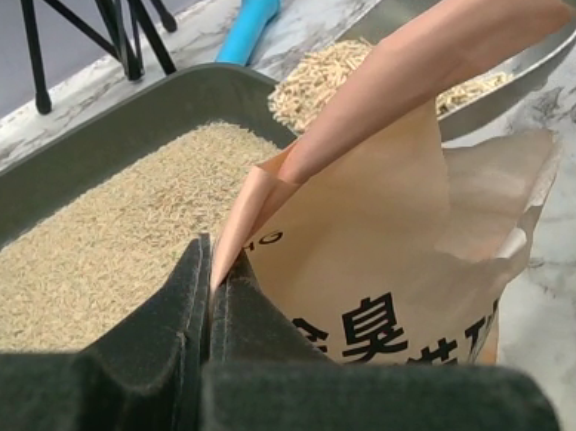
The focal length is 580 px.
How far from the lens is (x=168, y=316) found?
0.313ft

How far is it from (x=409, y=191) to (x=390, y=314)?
0.04 meters

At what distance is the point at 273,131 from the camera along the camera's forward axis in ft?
1.79

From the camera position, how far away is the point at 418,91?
0.12 meters

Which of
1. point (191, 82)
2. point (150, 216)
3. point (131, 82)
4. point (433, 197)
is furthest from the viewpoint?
point (131, 82)

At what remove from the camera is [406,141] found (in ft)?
0.48

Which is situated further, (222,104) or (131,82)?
(131,82)

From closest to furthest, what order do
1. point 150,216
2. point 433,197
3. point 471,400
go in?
point 471,400 → point 433,197 → point 150,216

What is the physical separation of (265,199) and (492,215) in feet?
0.41

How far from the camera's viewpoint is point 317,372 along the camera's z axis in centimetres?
3.4

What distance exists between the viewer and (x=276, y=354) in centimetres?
8.0

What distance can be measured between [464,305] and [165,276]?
305 millimetres

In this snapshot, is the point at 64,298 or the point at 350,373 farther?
the point at 64,298

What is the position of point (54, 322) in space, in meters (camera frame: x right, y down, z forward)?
(-0.185, 0.084, 0.450)

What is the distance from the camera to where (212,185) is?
51.8 cm

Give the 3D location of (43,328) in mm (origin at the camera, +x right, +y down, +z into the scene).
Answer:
(-193, 89, 448)

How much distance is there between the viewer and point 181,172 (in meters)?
0.54

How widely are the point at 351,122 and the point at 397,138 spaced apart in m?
0.03

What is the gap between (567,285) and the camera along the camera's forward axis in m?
0.40

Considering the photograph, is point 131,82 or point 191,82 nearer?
point 191,82

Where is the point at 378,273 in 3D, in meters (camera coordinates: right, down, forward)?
(0.026, 0.017, 0.173)

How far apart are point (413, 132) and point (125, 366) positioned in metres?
0.10
